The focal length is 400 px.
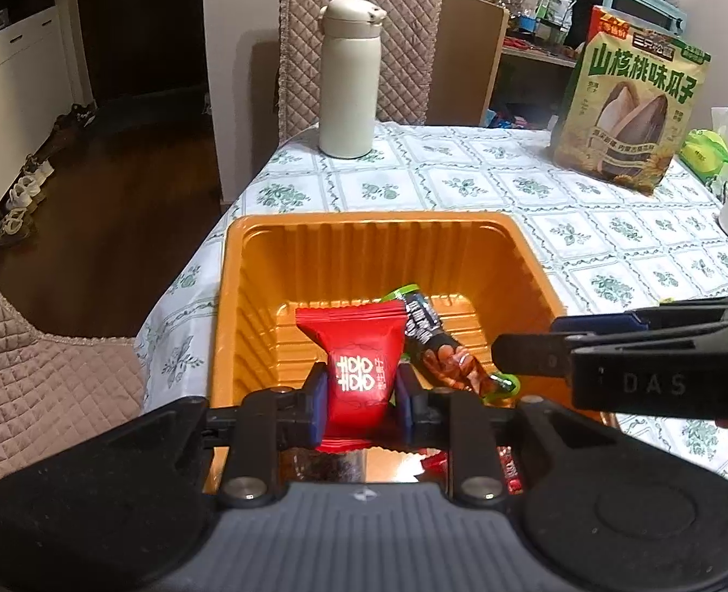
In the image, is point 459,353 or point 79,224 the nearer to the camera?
point 459,353

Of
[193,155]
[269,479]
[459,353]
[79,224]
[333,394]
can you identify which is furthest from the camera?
[193,155]

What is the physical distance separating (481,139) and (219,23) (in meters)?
0.947

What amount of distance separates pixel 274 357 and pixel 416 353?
0.316 feet

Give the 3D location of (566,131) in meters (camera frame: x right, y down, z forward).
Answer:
(0.276, -0.219, 0.466)

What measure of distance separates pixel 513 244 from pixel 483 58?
85.5 centimetres

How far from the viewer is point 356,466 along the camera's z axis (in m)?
0.210

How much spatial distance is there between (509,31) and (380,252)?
1.057m

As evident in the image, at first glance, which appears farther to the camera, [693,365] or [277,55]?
[277,55]

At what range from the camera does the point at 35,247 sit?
1.321 meters

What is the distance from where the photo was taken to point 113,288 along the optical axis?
122.1 centimetres

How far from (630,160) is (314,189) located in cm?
44.4

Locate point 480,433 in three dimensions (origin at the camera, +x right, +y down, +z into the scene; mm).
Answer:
(25, 30, 82)

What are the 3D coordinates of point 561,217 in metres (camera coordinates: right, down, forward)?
(0.229, -0.088, 0.421)

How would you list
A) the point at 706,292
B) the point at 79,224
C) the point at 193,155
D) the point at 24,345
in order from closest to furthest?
the point at 706,292 < the point at 24,345 < the point at 79,224 < the point at 193,155

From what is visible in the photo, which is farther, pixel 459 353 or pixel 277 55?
pixel 277 55

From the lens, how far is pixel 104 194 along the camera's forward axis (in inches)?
61.79

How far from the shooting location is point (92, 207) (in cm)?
150.7

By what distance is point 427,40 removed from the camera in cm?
93.5

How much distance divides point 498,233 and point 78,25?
3031 millimetres

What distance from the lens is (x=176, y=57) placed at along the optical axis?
6.966 feet

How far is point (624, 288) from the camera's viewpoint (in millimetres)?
352

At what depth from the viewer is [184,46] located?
6.830ft
